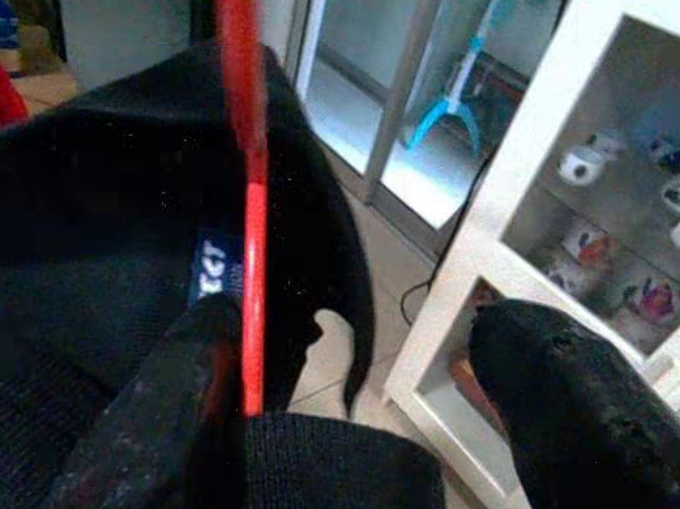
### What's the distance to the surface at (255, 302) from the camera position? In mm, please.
90

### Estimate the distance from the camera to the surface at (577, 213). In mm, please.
653

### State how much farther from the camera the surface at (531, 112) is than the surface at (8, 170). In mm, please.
520

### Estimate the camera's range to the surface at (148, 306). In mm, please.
115

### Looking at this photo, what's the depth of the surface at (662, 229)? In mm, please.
630

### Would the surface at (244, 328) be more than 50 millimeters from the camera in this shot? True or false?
True

